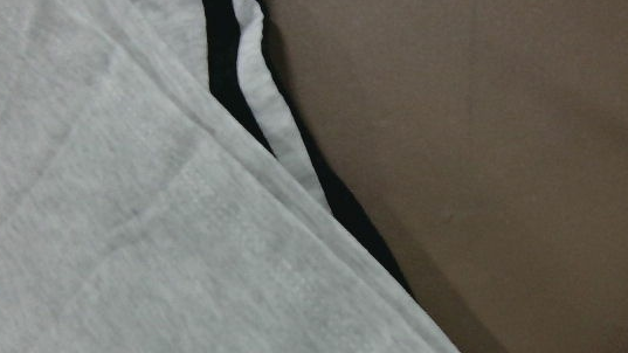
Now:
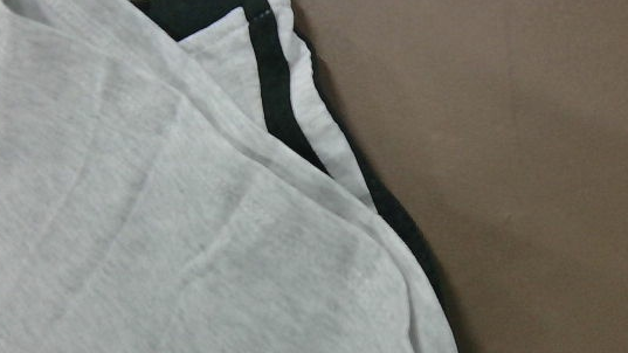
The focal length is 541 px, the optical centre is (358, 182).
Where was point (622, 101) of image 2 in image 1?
[583, 107]
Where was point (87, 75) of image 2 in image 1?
[19, 11]
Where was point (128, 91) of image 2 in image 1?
[57, 34]
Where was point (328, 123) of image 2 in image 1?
[273, 94]
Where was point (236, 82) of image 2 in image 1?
[182, 39]
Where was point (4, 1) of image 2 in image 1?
out of view
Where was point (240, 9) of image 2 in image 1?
out of view
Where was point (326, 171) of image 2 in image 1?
[269, 146]
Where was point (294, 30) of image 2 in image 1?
out of view
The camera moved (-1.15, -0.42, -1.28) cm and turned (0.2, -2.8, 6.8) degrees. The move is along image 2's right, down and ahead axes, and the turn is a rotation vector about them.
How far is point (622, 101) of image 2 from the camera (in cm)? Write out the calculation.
Same point in image 1: (583, 107)
Lens distortion: small
Corrected for the turn = (583, 107) rotated by (-0.2, 2.8, -6.8) degrees = (604, 79)
Shift in y = 79 - 101 = -22 px
Pixels from centre = 79 - 182 = -103 px
Depth = (focal length * move down - pixels from centre * move ahead) / shift = (541 * (-0.42) - (-103) * (-1.28)) / (-22) = (-227.22 - 131.84) / (-22) = -359.06 / (-22) = 16.3 cm
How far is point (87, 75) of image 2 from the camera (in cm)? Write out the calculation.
Same point in image 1: (19, 11)
Lens distortion: small
Corrected for the turn = (19, 11) rotated by (-0.2, 2.8, -6.8) degrees = (38, 57)
Shift in x = 38 - 87 = -49 px
Pixels from centre = 38 - 358 = -320 px
Depth = (focal length * move right - pixels from centre * move ahead) / shift = (541 * (-1.15) - (-320) * (-1.28)) / (-49) = (-622.15 - 409.6) / (-49) = -1031.75 / (-49) = 21.1 cm
